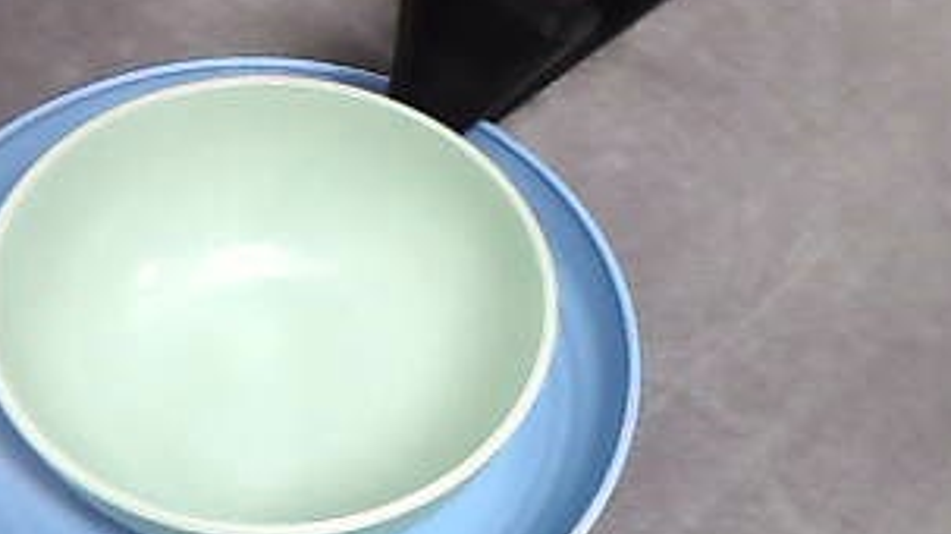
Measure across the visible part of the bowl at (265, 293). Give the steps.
Physical size: about 13.9 cm
Edges: (81, 491), (445, 127)
Size in the image = sqrt((445 - 81)^2 + (491 - 127)^2) = 515 px
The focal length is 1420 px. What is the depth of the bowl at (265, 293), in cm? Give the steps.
Distance from the camera = focal length * physical size / size in the image = 1420 * 13.9 / 515 = 38.3 cm
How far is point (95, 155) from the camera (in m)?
0.369
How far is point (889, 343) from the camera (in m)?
0.447
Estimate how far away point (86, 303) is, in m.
0.376
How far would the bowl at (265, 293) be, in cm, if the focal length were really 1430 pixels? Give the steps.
Distance from the camera = focal length * physical size / size in the image = 1430 * 13.9 / 515 = 38.6 cm
